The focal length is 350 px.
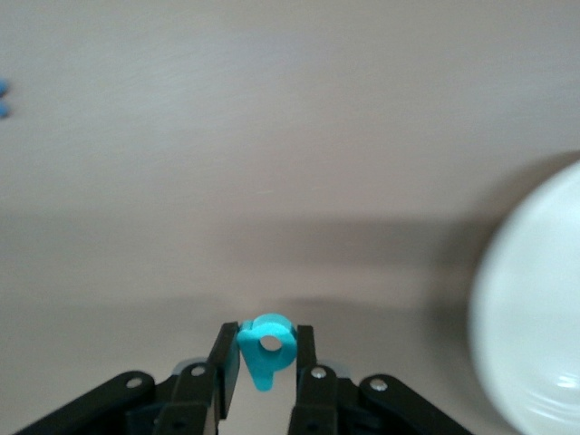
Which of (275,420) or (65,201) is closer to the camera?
(65,201)

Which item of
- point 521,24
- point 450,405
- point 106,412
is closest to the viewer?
point 106,412

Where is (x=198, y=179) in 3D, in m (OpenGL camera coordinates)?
(-0.057, 0.024, -0.214)

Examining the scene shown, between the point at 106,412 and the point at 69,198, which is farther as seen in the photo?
the point at 69,198

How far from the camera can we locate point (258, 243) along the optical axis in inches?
8.67

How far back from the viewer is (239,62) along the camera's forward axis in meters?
0.204

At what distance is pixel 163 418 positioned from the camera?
9.0 cm

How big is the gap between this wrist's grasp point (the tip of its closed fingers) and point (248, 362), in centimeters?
1.4

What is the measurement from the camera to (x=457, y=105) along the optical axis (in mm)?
207

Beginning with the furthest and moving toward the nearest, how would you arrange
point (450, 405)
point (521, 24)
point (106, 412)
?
point (450, 405)
point (521, 24)
point (106, 412)

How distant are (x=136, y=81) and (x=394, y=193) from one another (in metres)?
0.169

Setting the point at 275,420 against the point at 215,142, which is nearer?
the point at 215,142

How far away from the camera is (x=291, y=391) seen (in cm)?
23.6

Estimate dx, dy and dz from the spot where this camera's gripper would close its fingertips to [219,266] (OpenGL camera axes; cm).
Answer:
(-3.5, 2.9, -5.9)

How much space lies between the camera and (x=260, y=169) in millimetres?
213

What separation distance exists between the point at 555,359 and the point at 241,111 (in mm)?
254

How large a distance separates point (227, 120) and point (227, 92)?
1.6 centimetres

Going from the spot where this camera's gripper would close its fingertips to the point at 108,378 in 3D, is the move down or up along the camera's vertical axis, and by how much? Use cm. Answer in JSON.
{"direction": "down", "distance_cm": 4.8}

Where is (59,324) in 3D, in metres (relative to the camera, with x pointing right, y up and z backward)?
(-0.153, -0.070, -0.228)

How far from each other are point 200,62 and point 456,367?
0.252 metres

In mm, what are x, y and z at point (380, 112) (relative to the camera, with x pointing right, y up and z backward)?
(52, 63, -208)

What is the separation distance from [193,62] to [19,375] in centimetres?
23.6

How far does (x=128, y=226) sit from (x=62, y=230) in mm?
42

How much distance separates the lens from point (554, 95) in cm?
20.5

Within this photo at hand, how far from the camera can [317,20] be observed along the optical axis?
20.0 cm

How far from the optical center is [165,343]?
9.06 inches

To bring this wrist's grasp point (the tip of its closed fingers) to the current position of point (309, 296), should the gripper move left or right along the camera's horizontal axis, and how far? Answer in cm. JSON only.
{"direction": "right", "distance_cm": 2.2}
